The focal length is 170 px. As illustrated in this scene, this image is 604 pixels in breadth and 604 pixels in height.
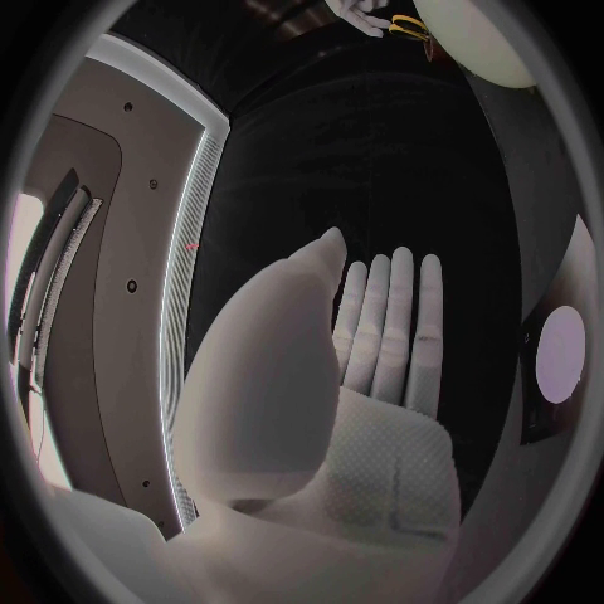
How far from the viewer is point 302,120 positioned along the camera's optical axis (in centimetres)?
80.4

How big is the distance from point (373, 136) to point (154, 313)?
176.4 cm

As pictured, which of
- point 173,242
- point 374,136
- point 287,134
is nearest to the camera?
point 374,136

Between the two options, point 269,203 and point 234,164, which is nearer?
point 269,203

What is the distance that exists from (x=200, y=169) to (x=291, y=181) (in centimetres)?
106.2

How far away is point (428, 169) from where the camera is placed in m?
0.463

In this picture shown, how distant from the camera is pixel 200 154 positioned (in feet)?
3.829

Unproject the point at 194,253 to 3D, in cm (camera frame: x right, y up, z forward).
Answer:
(-96.4, 34.3, 132.3)

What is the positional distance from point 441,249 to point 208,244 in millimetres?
1465

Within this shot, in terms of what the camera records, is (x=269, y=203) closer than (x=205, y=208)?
Yes

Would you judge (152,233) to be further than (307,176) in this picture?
Yes

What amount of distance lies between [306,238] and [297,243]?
0.150ft

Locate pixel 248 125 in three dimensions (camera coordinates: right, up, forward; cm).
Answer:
(-46.7, 122.5, 113.8)

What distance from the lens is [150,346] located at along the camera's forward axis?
1.086m

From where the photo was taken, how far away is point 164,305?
1163mm

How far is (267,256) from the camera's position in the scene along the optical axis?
0.838 metres

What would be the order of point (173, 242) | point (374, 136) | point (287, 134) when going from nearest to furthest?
point (374, 136) → point (287, 134) → point (173, 242)

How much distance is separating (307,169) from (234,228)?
0.565 m

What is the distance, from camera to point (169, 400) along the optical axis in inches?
47.43

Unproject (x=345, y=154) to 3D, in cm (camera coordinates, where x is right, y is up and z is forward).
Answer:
(19.5, 53.5, 65.1)

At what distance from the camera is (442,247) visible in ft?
1.449

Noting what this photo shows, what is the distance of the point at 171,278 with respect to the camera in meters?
1.195

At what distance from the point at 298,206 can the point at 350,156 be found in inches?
12.00
